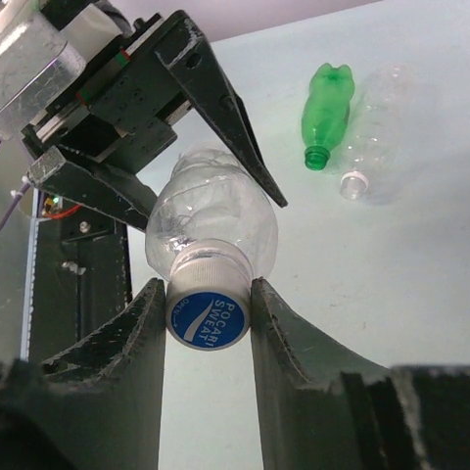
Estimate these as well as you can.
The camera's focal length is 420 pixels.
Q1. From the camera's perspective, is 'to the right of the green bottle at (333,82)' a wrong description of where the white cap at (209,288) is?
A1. yes

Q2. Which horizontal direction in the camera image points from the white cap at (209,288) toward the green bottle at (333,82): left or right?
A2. right

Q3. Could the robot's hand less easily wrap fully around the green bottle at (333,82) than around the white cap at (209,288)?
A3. yes

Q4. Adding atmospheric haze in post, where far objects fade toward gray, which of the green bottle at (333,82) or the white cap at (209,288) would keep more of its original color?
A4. the white cap

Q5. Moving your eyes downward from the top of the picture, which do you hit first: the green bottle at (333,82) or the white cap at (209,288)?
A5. the green bottle

